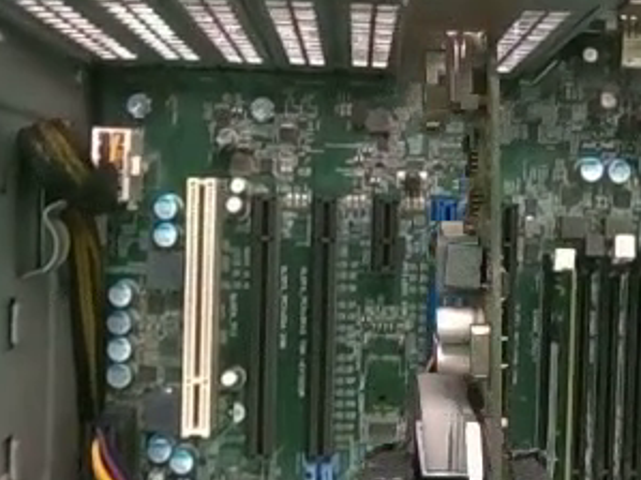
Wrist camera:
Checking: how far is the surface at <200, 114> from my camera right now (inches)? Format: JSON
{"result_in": 11.6}
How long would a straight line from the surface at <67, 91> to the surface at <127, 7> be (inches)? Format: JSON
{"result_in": 2.7}
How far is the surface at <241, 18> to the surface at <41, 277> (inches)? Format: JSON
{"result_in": 4.0}
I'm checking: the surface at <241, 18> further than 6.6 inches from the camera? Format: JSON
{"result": true}
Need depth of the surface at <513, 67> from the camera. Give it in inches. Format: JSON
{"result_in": 10.6}
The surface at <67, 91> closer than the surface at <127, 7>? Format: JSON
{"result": false}
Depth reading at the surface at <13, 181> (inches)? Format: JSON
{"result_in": 9.4}
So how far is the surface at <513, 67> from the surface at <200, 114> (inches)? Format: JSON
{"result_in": 4.2}
